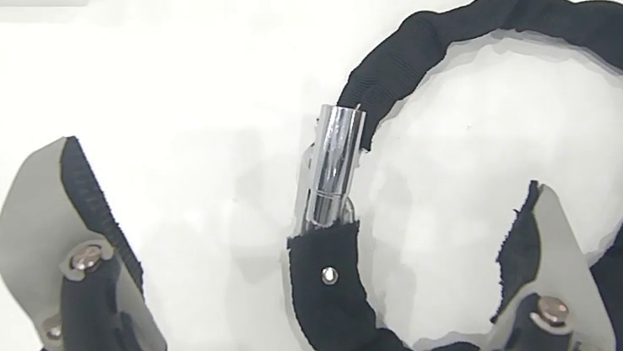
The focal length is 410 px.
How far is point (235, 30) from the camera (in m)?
0.220
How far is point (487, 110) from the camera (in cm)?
20.9
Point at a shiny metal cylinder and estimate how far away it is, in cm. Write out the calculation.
Pixel: (337, 144)
Opposite edges: (322, 227), (343, 107)
Span in the image = sqrt((343 - 322)^2 + (227 - 107)^2) = 122 px
Actual span ≈ 5.0 cm
Depth = focal length * actual span / span in the image = 410 * 5.0 / 122 = 16.8 cm
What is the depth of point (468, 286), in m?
0.185
